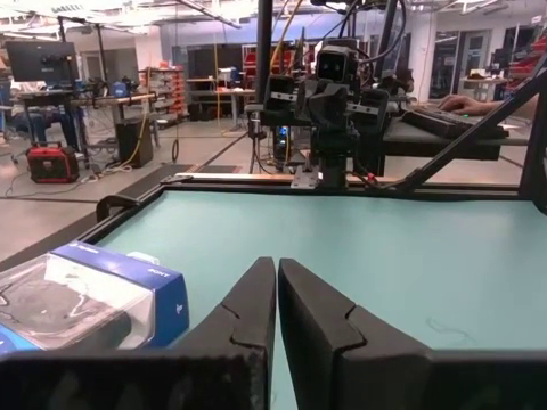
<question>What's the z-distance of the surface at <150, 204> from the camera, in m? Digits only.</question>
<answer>0.755</answer>
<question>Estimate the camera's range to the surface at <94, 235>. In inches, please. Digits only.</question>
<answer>23.1</answer>
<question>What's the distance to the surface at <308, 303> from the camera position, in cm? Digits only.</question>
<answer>7.6</answer>
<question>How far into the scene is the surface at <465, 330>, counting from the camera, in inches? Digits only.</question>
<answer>14.9</answer>
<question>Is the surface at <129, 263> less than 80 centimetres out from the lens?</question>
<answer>yes</answer>
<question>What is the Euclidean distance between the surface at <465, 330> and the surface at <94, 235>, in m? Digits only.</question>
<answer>0.536</answer>
